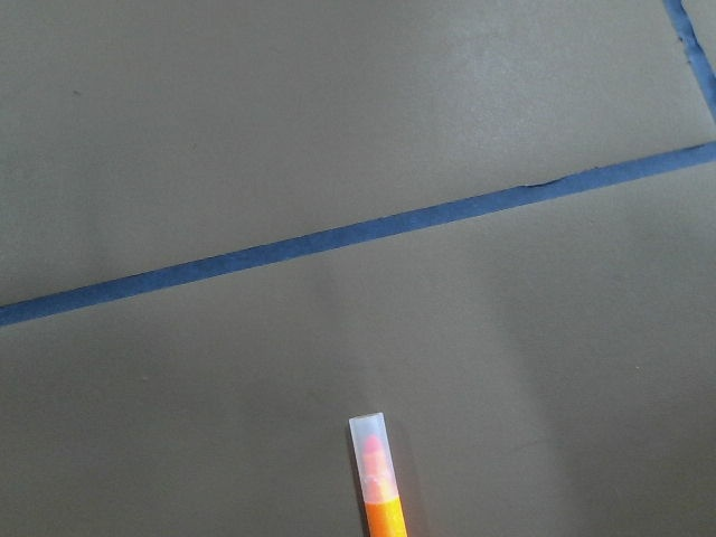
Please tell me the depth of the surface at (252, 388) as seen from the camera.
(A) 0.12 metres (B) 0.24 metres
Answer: B
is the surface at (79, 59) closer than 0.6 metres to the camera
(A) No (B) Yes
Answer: B
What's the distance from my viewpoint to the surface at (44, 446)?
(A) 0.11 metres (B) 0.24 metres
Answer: B
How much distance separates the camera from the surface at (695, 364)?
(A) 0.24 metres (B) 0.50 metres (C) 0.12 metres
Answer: A
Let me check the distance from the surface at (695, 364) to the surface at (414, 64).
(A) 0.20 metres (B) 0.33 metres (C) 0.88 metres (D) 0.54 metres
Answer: A
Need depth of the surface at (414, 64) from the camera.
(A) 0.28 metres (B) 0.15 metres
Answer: A
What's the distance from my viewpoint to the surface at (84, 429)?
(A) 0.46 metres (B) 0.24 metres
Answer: B
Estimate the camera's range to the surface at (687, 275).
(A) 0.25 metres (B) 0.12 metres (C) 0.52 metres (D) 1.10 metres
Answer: A
